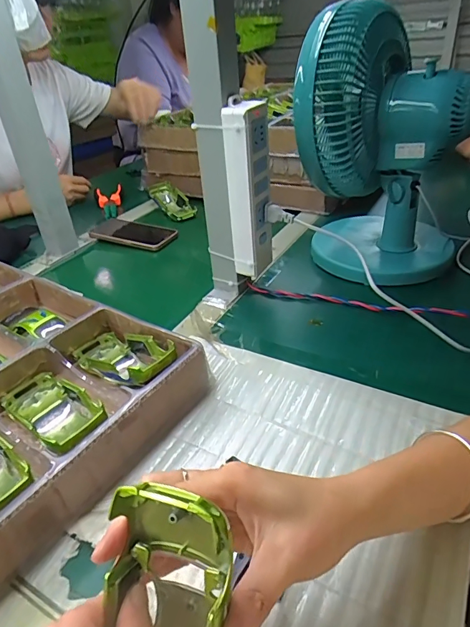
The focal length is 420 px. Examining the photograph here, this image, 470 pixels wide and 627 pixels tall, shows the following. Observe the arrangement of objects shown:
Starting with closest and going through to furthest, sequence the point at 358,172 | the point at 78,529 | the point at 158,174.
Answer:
the point at 78,529
the point at 358,172
the point at 158,174

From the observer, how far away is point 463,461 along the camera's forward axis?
26.8 centimetres

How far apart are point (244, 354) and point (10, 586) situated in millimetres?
280

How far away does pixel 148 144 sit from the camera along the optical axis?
91.9 centimetres

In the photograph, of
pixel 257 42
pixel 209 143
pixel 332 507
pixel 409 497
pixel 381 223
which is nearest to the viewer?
pixel 332 507

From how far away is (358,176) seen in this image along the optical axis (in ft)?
1.793

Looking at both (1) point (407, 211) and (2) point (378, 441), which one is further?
(1) point (407, 211)

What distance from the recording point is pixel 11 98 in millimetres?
576

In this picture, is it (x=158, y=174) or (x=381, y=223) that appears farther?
(x=158, y=174)

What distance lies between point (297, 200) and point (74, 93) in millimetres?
651

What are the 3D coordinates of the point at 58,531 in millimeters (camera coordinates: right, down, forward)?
(-131, 162, 312)

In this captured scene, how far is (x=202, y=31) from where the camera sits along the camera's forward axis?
1.332ft

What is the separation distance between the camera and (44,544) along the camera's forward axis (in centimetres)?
30.7

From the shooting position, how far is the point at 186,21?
0.409 meters

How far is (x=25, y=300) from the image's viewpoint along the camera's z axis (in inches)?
22.25

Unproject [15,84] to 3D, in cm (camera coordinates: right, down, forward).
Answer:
(-29.8, -31.2, 57.0)

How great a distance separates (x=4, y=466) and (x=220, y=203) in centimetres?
35.0

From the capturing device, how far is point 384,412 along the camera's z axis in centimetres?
38.2

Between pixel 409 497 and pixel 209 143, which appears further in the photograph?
pixel 209 143

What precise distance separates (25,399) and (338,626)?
0.336 metres

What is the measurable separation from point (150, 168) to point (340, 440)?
2.583ft

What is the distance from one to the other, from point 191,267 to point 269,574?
949 millimetres

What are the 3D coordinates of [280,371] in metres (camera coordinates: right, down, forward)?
(0.048, 0.061, 0.439)
